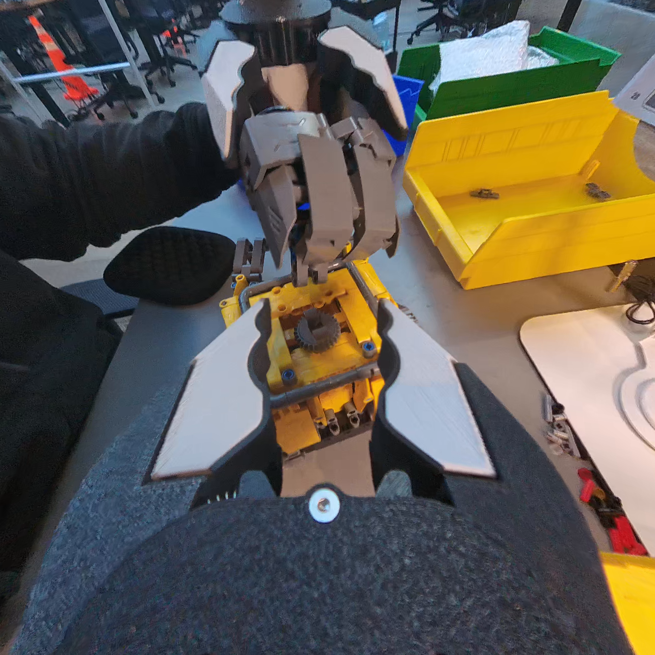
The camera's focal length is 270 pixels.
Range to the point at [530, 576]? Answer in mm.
43 millimeters.

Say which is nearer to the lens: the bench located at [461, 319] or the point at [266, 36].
The point at [266, 36].

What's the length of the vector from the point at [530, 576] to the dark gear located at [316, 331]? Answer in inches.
5.2 inches.

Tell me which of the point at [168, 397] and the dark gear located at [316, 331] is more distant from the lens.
The dark gear located at [316, 331].

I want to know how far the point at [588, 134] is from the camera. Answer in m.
0.381 meters.

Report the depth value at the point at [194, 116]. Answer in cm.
26.2 centimeters.

